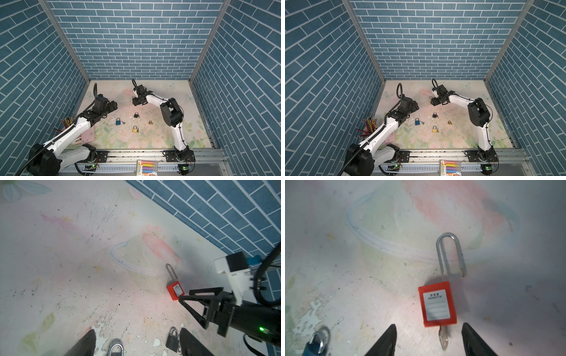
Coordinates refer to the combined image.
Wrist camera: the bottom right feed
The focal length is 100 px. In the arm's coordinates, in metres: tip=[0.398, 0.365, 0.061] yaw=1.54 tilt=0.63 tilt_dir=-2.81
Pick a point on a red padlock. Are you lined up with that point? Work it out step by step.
Red padlock: pixel (437, 304)
Going straight down, the gripper lands at: (431, 320)
Gap right in the picture ≈ 0.007 m
Gap up in the picture ≈ 0.017 m
Picture right, in the arm's axes = (cos(yaw), sin(yaw)) = (cos(1.54), sin(1.54)) = (0.031, 1.000)
Picture up, in the arm's axes = (-sin(yaw), cos(yaw)) = (-1.000, 0.031)
Move = gap right × picture right + gap up × picture up = 0.007 × (0.031, 1.000) + 0.017 × (-1.000, 0.031) = (-0.017, 0.008) m
Target = tip + move = (0.398, 0.365) + (-0.017, 0.008) = (0.381, 0.373) m
Length of the move = √((-0.017)² + 0.008²) = 0.019 m
Lined up (within 0.02 m)? 0.019 < 0.02, so yes
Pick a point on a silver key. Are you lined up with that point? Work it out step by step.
Silver key: pixel (443, 338)
Going straight down, the gripper lands at: (431, 320)
Gap right in the picture ≈ 0.012 m
Gap up in the picture ≈ -0.023 m
Picture right, in the arm's axes = (cos(yaw), sin(yaw)) = (cos(1.54), sin(1.54)) = (0.031, 1.000)
Picture up, in the arm's axes = (-sin(yaw), cos(yaw)) = (-1.000, 0.031)
Move = gap right × picture right + gap up × picture up = 0.012 × (0.031, 1.000) + (-0.023) × (-1.000, 0.031) = (0.023, 0.011) m
Target = tip + move = (0.398, 0.365) + (0.023, 0.011) = (0.421, 0.376) m
Length of the move = √(0.023² + 0.011²) = 0.025 m
Lined up (within 0.02 m)? 0.025 ≥ 0.02, so no
